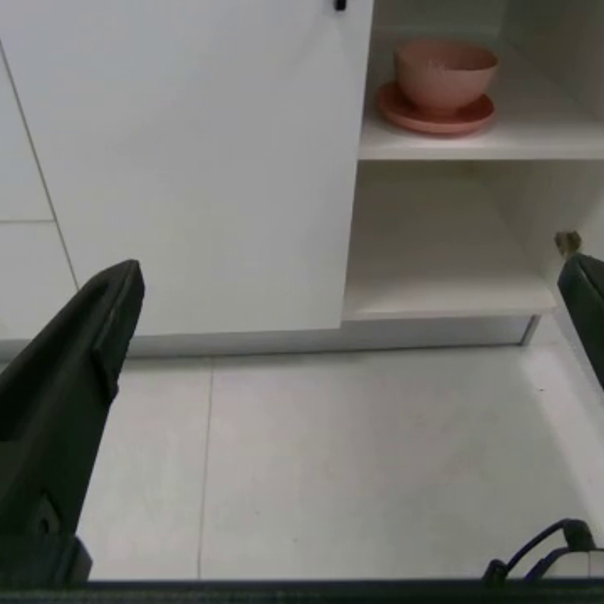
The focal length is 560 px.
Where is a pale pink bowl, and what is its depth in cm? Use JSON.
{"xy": [440, 89], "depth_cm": 72.8}
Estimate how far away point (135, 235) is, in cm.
72.0
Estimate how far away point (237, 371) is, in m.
0.918
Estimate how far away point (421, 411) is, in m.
0.883
